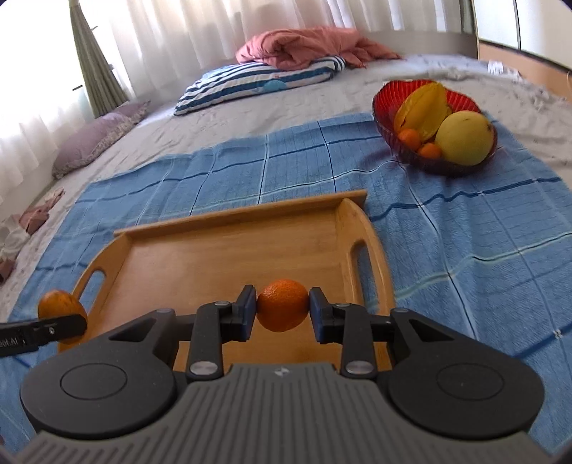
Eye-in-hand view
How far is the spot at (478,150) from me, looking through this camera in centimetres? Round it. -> 28 centimeters
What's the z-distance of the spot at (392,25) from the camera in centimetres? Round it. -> 109 centimeters
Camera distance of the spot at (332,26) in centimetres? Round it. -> 116 centimeters
